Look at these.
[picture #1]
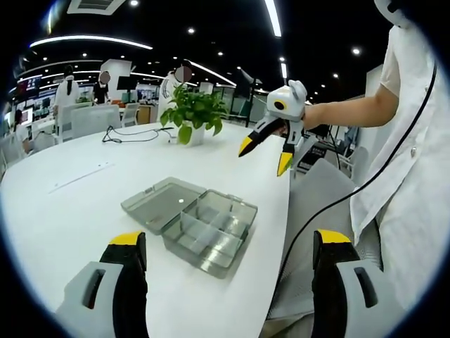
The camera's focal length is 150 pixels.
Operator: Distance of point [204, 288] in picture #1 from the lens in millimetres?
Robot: ~157 mm
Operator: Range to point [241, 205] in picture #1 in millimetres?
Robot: ~302 mm
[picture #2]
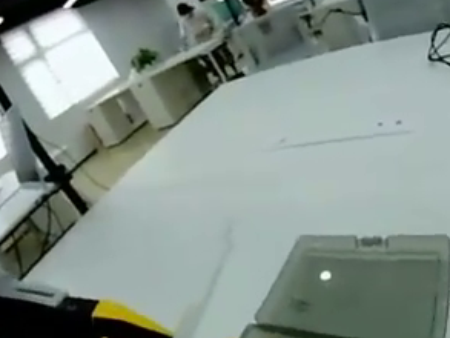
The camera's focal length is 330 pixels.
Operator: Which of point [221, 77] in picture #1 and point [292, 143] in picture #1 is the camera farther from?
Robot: point [221, 77] in picture #1
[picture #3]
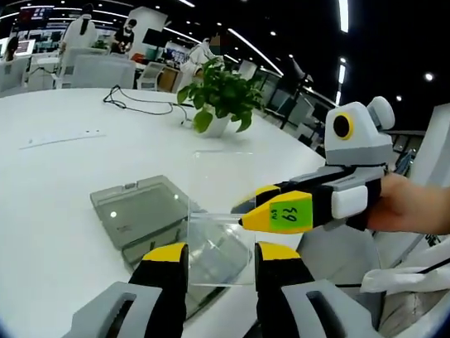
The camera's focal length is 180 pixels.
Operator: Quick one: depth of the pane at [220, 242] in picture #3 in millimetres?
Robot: ~114 mm
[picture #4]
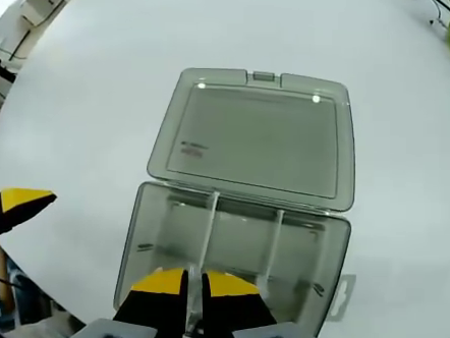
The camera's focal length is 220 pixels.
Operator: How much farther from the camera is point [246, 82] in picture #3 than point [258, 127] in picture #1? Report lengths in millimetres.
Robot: 287 mm
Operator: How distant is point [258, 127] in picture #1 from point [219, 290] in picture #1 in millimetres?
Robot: ~324 mm
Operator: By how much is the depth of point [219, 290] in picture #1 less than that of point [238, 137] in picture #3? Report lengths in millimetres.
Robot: 721 mm
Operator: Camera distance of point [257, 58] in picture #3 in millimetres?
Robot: ~4813 mm
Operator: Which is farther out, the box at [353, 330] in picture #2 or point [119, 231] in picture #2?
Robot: point [119, 231] in picture #2
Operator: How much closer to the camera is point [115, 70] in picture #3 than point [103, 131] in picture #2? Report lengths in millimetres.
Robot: 4052 mm
